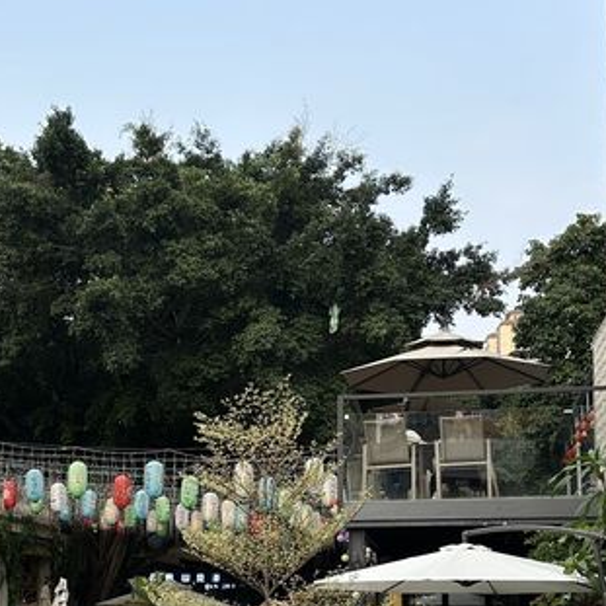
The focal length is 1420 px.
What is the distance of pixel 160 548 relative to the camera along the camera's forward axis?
36.9 m

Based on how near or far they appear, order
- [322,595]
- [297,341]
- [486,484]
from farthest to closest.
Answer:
[297,341]
[486,484]
[322,595]

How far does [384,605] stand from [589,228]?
25.6 m

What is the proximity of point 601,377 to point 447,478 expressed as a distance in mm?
3804

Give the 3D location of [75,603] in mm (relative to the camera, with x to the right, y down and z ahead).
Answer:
(-5503, 7239, 34315)

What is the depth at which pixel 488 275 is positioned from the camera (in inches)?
1510

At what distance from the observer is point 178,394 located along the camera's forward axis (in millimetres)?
34729

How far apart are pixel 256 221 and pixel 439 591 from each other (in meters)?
23.2

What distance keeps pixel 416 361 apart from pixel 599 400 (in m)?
2.73

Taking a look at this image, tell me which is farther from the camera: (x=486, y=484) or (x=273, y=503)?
(x=486, y=484)

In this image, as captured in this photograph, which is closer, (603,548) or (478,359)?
(603,548)

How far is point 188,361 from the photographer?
34.8 metres

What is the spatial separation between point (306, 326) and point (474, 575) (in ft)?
80.3

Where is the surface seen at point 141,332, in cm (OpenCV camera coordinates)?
(-393, 71, 3450)

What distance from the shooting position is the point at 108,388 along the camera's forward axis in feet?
120

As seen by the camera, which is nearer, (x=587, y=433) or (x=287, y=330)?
(x=587, y=433)

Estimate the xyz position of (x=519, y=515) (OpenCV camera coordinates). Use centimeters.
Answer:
(246, 242, 1629)

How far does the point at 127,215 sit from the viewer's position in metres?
34.4

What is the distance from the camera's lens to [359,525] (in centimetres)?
1675

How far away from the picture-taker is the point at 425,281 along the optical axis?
37.2 metres

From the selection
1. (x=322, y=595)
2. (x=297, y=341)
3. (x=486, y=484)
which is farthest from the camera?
(x=297, y=341)

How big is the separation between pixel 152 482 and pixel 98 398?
8586mm

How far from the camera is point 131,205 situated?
112 ft
